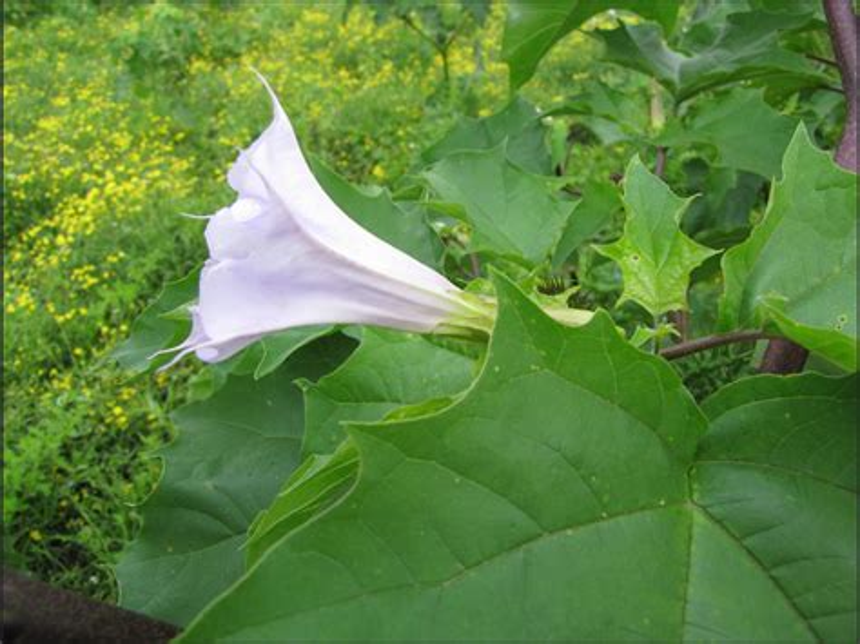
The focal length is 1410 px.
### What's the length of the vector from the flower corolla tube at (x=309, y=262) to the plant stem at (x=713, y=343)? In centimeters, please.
Estimated: 9.6cm.

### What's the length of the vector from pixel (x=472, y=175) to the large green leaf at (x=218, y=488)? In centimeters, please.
Estimated: 12.2cm.

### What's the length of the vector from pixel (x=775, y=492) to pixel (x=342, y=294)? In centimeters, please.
Estimated: 10.6cm.

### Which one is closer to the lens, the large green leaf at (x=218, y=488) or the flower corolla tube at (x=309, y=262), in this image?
Going with the flower corolla tube.

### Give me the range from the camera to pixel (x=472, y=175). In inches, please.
Depth: 17.1in.

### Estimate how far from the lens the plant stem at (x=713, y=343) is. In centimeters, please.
Close to 32.8cm.

